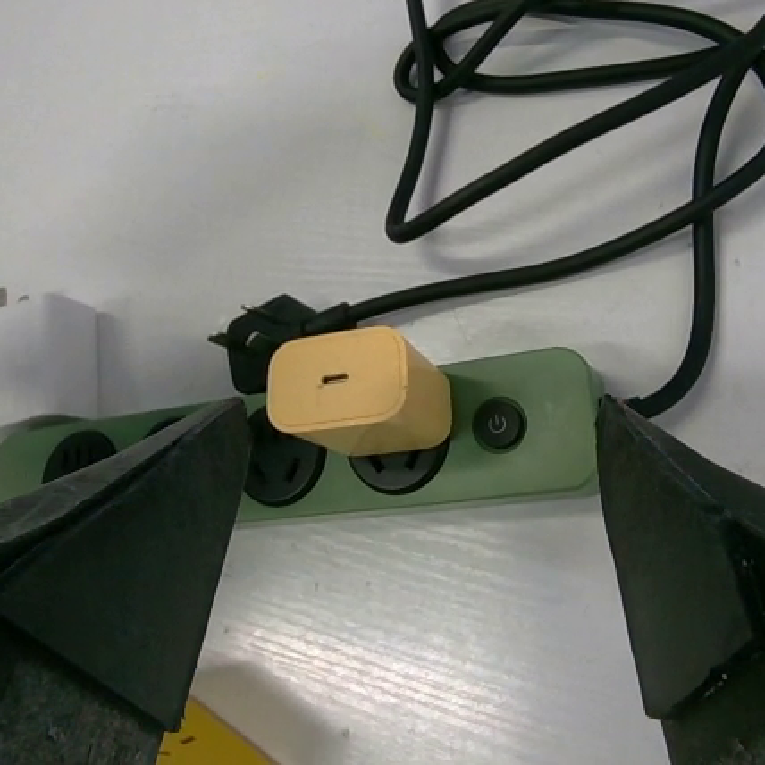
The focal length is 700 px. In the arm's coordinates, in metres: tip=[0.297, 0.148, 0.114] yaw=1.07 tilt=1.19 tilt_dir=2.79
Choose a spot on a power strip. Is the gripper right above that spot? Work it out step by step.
Power strip: at (558, 449)
Spot straight below the gripper: (517, 459)
Gap right in the image ≈ 0.012 m
Gap up in the image ≈ 0.003 m
Image right, in the arm's axes = (cos(yaw), sin(yaw)) = (cos(1.07), sin(1.07)) = (0.480, 0.877)
Image up, in the arm's axes = (-sin(yaw), cos(yaw)) = (-0.877, 0.480)
Move = gap right * image right + gap up * image up = 0.012 * (0.480, 0.877) + 0.003 * (-0.877, 0.480) = (0.003, 0.012) m
Goal = tip + move = (0.297, 0.148) + (0.003, 0.012) = (0.300, 0.160) m
Length of the move = sqrt(0.003^2 + 0.012^2) = 0.012 m
Lined up (within 0.02 m)? 0.012 < 0.02, so yes
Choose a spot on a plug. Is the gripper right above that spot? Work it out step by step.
Plug: at (354, 392)
Spot straight below the gripper: (517, 459)
Gap right in the image ≈ -0.033 m
Gap up in the image ≈ 0.014 m
Image right, in the arm's axes = (cos(yaw), sin(yaw)) = (cos(1.07), sin(1.07)) = (0.480, 0.877)
Image up, in the arm's axes = (-sin(yaw), cos(yaw)) = (-0.877, 0.480)
Move = gap right * image right + gap up * image up = -0.033 * (0.480, 0.877) + 0.014 * (-0.877, 0.480) = (-0.028, -0.022) m
Goal = tip + move = (0.297, 0.148) + (-0.028, -0.022) = (0.269, 0.126) m
Length of the move = sqrt((-0.028)^2 + (-0.022)^2) = 0.036 m
Lined up (within 0.02 m)? 0.036 >= 0.02, so no
